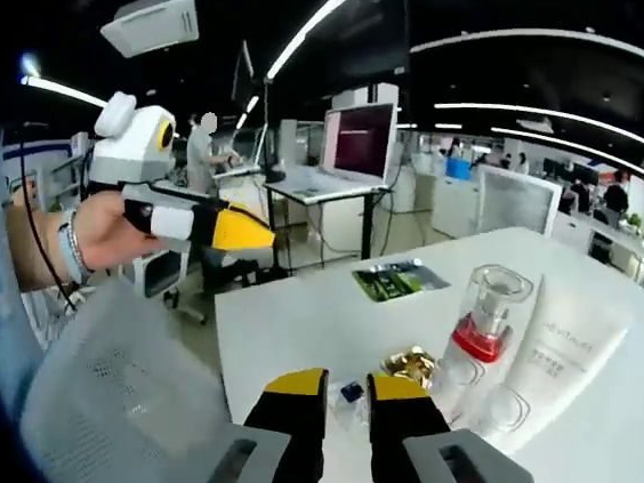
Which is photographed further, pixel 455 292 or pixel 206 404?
pixel 455 292

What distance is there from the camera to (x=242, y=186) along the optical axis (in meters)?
1.546

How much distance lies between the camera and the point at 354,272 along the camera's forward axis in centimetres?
46.6

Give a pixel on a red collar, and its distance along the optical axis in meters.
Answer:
[479,341], 0.116 meters

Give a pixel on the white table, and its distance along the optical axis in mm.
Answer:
(311, 318), 344 mm

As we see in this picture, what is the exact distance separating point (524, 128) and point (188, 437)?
17.941 ft

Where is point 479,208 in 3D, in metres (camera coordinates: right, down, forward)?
(0.825, -0.194, 1.081)

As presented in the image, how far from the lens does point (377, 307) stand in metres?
0.359

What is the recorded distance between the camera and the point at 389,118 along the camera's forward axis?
0.575 meters

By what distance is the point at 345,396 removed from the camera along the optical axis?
21.3 cm

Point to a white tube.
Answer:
[561,359]

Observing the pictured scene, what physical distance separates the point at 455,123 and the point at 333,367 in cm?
541.4

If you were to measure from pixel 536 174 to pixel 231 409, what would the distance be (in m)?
5.215

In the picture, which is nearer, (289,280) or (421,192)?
(289,280)

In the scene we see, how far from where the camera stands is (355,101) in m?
3.542

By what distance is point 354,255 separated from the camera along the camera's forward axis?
2.218 metres

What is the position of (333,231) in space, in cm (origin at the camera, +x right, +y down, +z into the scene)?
(10.1, -8.7, 204.1)

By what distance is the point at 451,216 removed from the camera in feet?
8.578

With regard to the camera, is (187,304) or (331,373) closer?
(331,373)

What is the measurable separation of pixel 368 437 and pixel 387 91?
454.7 centimetres
